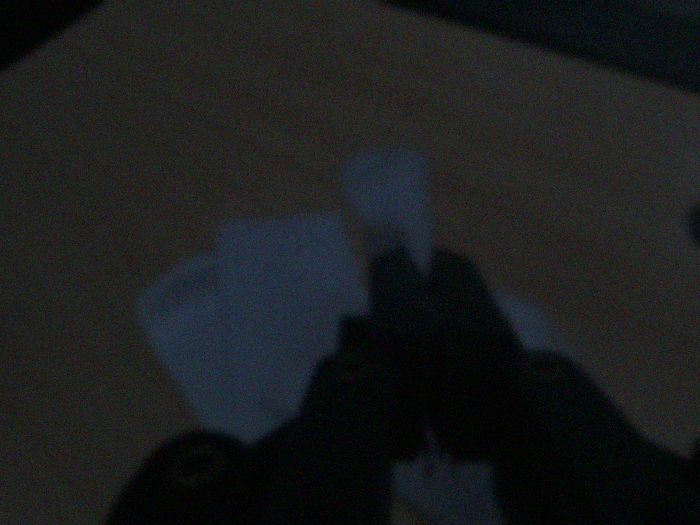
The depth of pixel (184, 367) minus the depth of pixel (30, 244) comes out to -7 centimeters.
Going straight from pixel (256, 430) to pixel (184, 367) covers 6 centimeters.
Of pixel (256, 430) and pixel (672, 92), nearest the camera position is pixel (256, 430).
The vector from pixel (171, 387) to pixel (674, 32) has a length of 145 centimeters.
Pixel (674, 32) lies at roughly 117 centimeters from the camera.
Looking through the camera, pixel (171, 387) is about 25 centimeters away.
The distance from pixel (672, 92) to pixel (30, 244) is 41 centimeters.
